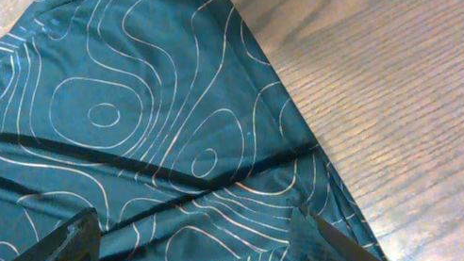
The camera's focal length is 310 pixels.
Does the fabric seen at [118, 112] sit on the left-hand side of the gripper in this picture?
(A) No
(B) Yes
B
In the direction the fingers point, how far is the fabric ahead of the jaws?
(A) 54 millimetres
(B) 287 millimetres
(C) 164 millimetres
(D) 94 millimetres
C
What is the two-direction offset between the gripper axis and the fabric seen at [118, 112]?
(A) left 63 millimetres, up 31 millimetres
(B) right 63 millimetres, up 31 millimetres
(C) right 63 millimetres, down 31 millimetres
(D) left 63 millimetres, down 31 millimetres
D
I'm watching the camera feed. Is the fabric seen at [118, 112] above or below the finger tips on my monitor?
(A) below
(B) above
B
